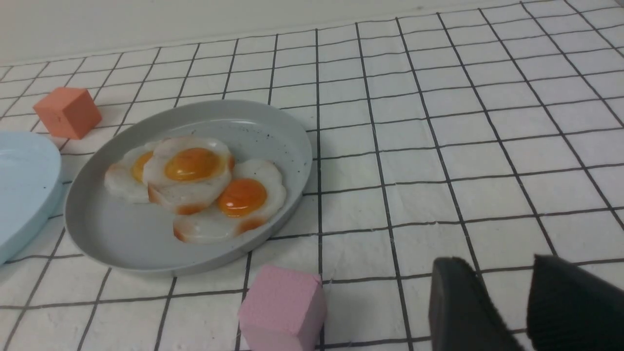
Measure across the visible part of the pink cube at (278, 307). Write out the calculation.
Real size ≈ 4.7 cm
Opposite edges: (240, 307), (326, 307)
Apparent size = 326 - 240 = 86 px
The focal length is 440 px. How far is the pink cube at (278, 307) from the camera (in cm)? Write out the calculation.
Distance = focal length * real size / apparent size = 440 * 4.7 / 86 = 24.0 cm
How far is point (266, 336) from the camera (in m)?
0.227
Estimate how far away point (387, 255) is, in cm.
28.2
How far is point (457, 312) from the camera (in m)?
0.087
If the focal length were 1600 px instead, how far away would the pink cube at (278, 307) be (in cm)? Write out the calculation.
Distance = focal length * real size / apparent size = 1600 * 4.7 / 86 = 87.4 cm
